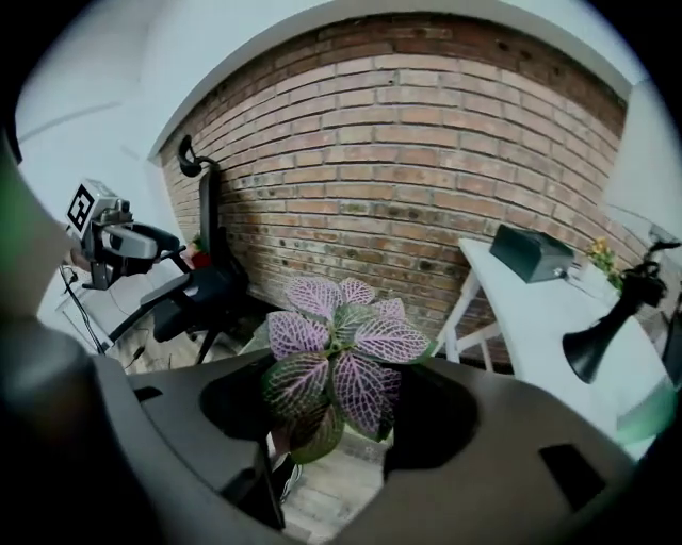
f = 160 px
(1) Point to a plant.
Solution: 336,357
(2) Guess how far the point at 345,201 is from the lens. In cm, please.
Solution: 54.4
